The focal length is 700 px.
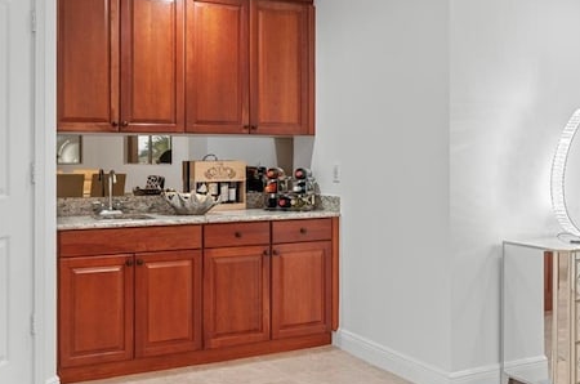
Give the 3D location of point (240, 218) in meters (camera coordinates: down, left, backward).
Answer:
(0.16, 0.30, -4.18)

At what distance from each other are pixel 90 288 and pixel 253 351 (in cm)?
111

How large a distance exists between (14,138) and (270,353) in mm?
2069

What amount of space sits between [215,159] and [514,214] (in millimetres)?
1926

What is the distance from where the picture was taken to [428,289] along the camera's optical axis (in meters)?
3.75

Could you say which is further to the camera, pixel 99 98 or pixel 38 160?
pixel 99 98

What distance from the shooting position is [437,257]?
3.67 meters

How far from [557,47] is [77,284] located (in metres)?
2.94

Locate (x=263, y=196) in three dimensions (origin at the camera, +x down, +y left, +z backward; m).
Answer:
(0.03, 0.18, -4.84)

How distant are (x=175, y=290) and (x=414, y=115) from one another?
1664 millimetres

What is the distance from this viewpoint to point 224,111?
444 centimetres

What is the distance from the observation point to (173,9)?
4236mm

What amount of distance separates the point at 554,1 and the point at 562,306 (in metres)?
1.69

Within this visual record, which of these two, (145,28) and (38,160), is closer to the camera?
(38,160)

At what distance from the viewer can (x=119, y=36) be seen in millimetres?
4066

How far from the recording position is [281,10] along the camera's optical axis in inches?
181

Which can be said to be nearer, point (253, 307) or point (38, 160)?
point (38, 160)

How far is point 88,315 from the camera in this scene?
3.73m

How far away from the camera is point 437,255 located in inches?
144

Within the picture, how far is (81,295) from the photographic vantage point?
3.71 metres

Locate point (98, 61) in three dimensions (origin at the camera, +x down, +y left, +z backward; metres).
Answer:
(-0.76, 1.12, -4.02)
